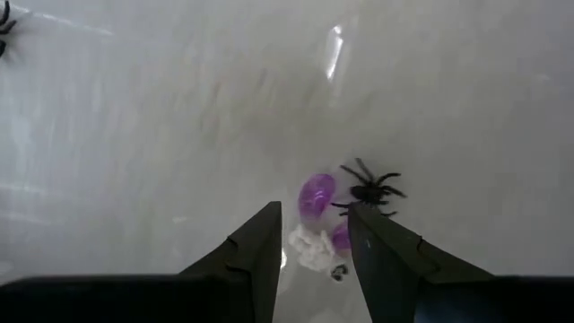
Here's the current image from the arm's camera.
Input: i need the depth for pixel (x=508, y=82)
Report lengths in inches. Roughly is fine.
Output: Depth: 5 in.
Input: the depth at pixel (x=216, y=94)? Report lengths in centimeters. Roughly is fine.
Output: I'd say 13 cm.
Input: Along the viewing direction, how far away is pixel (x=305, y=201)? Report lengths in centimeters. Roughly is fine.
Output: Approximately 14 cm.
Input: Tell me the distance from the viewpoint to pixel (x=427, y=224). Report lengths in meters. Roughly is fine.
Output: Maybe 0.15 m.
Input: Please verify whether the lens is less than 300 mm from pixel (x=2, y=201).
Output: Yes
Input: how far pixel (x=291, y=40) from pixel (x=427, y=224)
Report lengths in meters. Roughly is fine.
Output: The distance is about 0.11 m.
